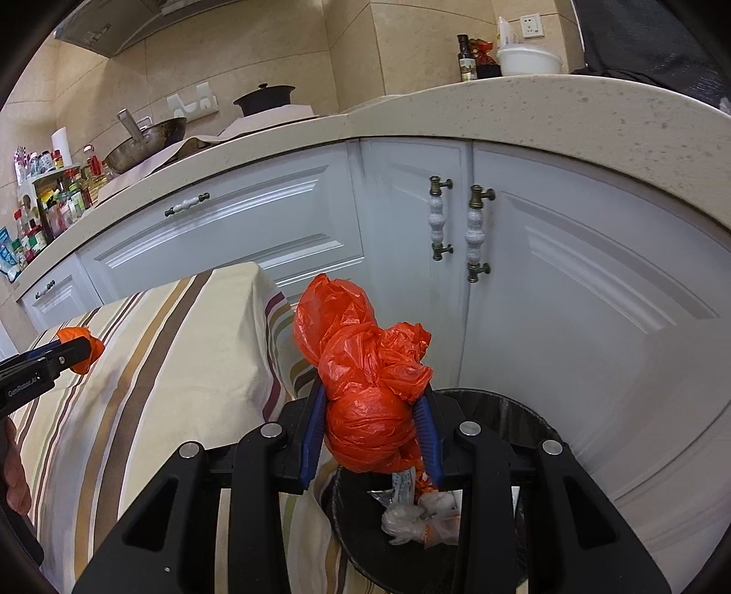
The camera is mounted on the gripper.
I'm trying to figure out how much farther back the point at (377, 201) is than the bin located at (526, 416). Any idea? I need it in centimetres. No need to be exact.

32 cm

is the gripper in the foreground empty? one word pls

No

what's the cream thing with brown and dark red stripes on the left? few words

a striped tablecloth

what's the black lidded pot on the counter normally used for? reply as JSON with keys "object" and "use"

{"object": "black lidded pot", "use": "cooking food"}

